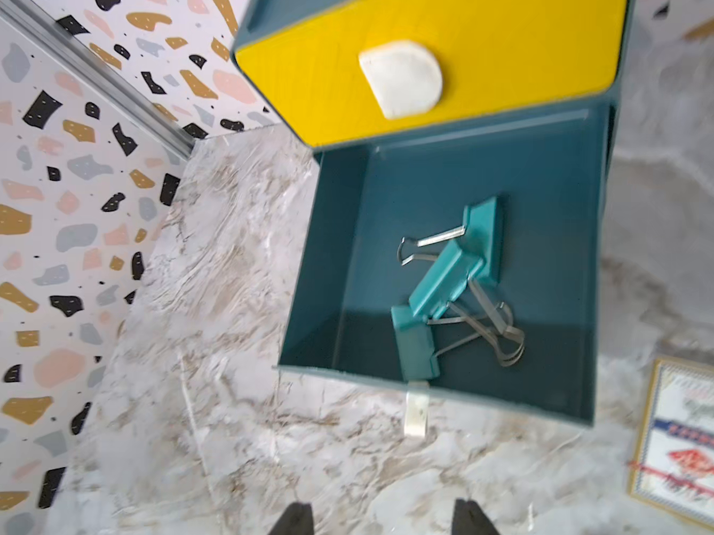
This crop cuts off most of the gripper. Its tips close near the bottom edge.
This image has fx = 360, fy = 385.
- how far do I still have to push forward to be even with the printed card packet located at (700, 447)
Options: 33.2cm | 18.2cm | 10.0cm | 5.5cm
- 10.0cm
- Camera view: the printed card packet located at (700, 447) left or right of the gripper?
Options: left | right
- right
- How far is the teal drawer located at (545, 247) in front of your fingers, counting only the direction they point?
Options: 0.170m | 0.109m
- 0.170m
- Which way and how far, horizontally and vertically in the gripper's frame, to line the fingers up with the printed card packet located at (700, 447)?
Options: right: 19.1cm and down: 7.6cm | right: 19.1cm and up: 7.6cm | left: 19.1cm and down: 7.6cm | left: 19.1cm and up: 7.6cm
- right: 19.1cm and down: 7.6cm
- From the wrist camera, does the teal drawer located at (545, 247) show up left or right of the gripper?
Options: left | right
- right
